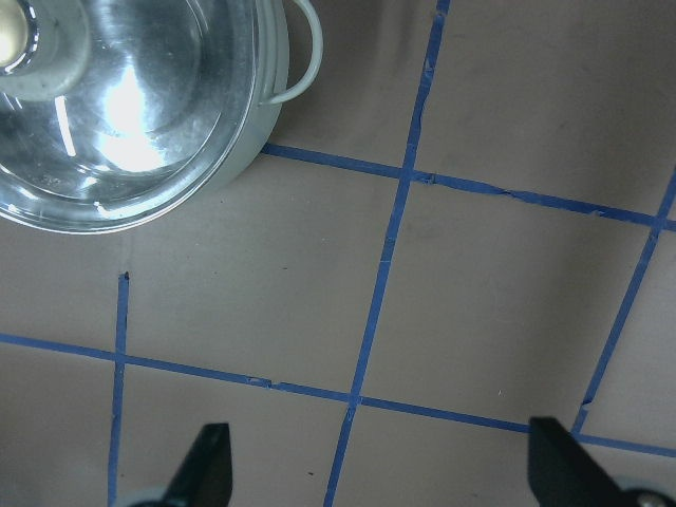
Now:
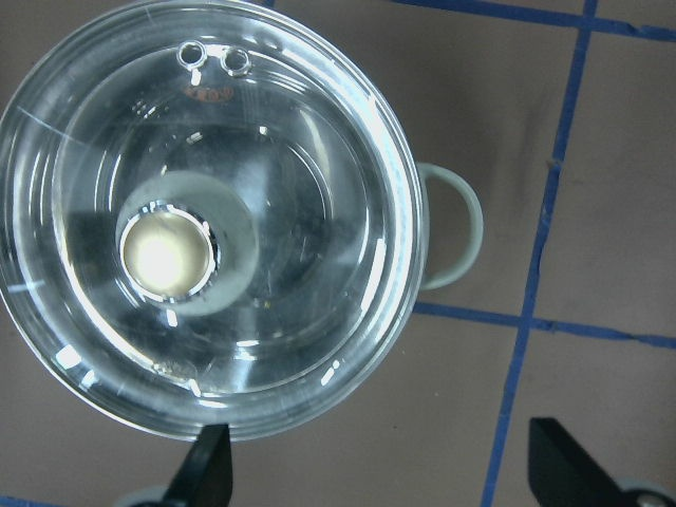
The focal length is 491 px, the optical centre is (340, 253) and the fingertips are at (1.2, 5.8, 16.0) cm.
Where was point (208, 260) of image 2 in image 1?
[25, 40]
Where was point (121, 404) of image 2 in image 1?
out of view
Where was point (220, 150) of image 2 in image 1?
out of view
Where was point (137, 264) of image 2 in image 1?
out of view
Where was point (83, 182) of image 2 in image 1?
out of view
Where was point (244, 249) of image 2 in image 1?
[76, 38]
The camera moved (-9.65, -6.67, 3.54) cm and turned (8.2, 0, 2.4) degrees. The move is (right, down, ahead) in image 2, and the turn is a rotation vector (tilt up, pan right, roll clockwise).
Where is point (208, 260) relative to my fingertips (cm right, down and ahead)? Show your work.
Same point in image 1: (25, 40)
Lens distortion: small
Without the rotation = (25, 40) rotated by (-8.2, 0, -2.4) degrees = (33, 132)
Disparity in x = 33 − 208 = -175 px
Pixels from centre = 33 − 340 = -307 px
Depth = (focal length × move right − pixels from centre × move ahead) / disparity = (491 × (-9.65) − (-307) × 3.54) / (-175) = (-4738.15 − (-1086.78)) / (-175) = -3651.37 / (-175) = 20.9 cm
Right of the camera = (x − centre x) × depth / focal length = (208 − 340) × 20.9 / 491 = -5.6 cm
Down from the camera = (y − centre y) × depth / focal length = (260 − 253) × 20.9 / 491 = 0.3 cm
Offset = (right, down, depth) − fingertips = (-5.6, 0.3, 20.9) − (1.2, 5.8, 16.0) = (-6.8, -5.5, 4.9) cm
Would closing now pinch that exact spot? no
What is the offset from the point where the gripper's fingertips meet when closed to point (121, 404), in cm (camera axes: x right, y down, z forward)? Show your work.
Same point in image 1: out of view, so can't triangulate
Estimated depth ≈ 28.6 cm
Right of the camera = (x − centre x) × depth / focal length = (121 − 340) × 28.6 / 491 = -12.8 cm
Down from the camera = (y − centre y) × depth / focal length = (404 − 253) × 28.6 / 491 = 8.8 cm
Offset = (right, down, depth) − fingertips = (-12.8, 8.8, 28.6) − (1.2, 5.8, 16.0) = (-14.0, 3.0, 12.6) cm
Would closing now pinch that exact spot? no
